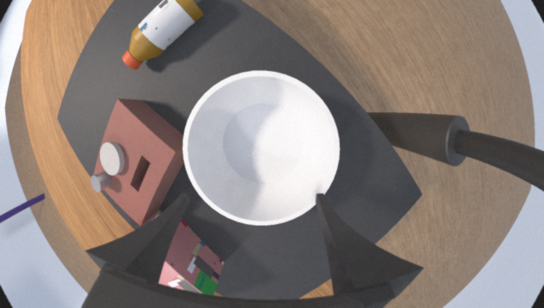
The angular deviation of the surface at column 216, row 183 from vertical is 17°.
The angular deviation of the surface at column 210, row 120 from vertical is 22°.
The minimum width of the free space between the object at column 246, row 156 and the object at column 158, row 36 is 10.7 cm.
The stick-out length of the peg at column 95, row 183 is 2.3 cm.
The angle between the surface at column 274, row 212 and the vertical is 5°.
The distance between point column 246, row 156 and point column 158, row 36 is 18.6 cm.
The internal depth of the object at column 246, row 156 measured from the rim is 5.7 cm.
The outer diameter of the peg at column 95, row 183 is 2.4 cm.
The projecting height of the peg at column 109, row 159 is 0.9 cm.
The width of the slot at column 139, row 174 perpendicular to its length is 1.6 cm.
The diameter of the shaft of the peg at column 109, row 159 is 4.3 cm.
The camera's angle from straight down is 12°.
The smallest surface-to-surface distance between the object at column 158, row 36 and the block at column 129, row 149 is 4.1 cm.
